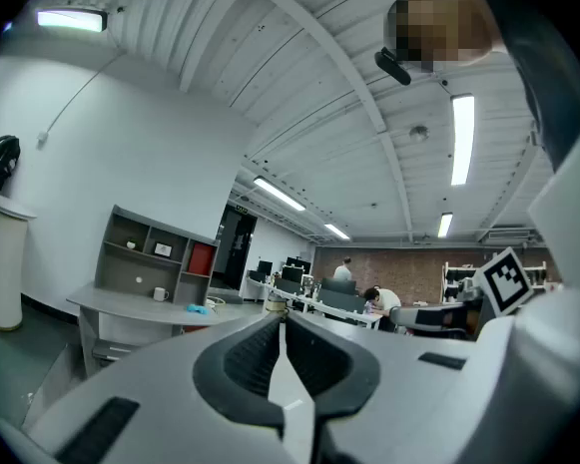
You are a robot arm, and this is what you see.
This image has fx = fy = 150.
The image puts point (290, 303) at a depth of 14.2 feet.
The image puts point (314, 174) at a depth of 8.6 feet.
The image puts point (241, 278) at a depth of 13.8 feet.
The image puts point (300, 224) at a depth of 15.0 feet.
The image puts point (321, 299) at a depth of 7.9 feet.
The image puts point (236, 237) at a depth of 15.0 feet.
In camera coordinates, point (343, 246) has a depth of 18.0 feet.
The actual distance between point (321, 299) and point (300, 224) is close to 8.5 feet.
